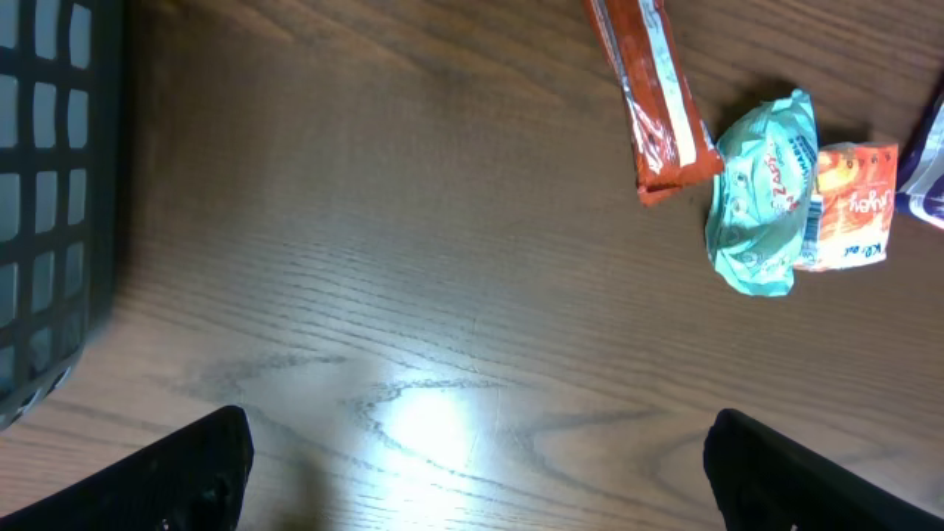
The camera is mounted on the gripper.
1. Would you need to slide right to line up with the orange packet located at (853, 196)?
Yes
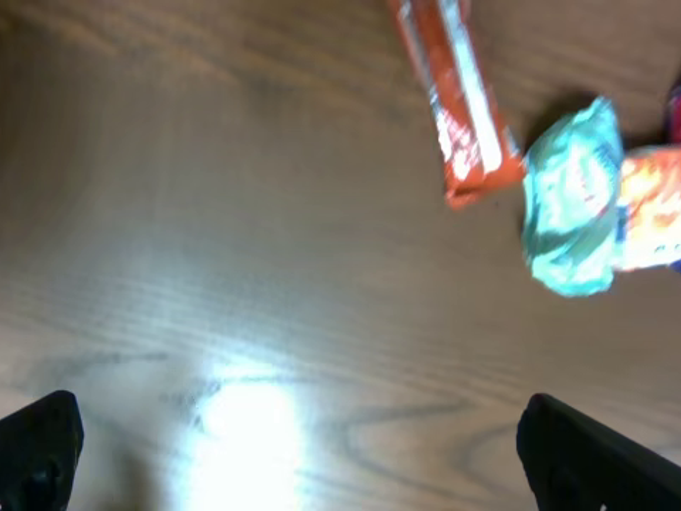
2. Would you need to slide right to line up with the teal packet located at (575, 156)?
Yes
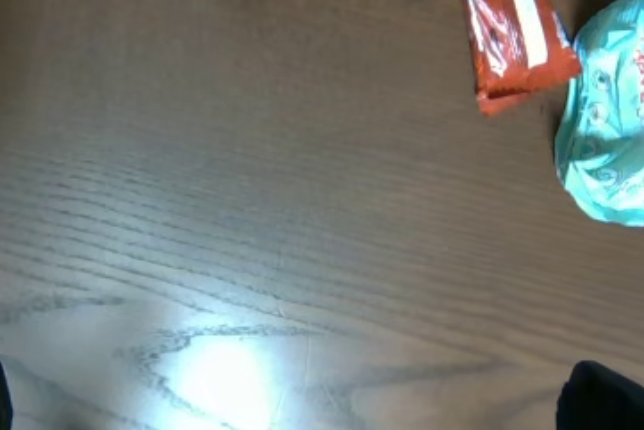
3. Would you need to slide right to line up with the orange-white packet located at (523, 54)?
Yes
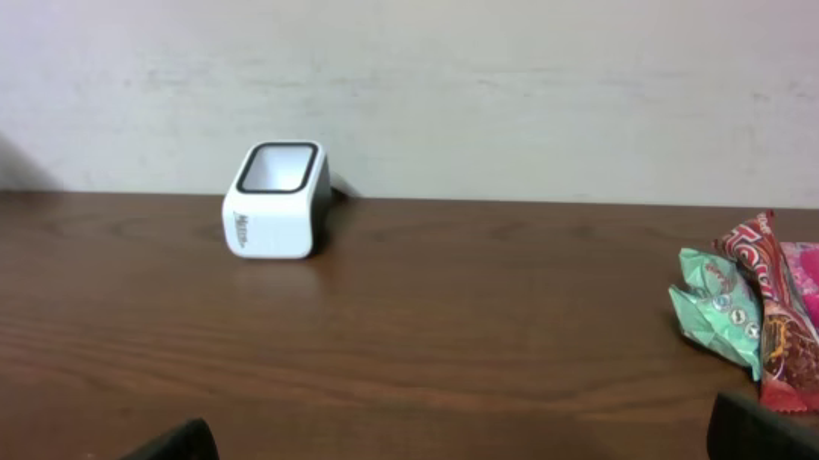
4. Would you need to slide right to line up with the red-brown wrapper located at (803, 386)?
Yes
